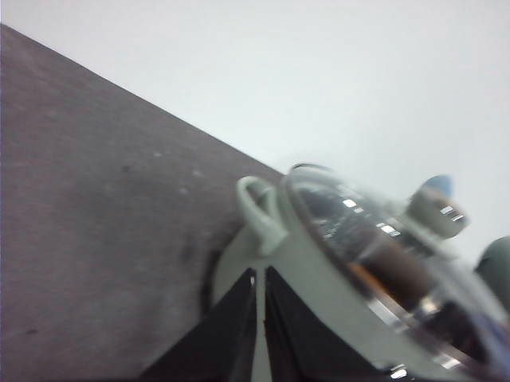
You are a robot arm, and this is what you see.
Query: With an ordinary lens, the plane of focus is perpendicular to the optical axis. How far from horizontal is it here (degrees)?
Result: 69
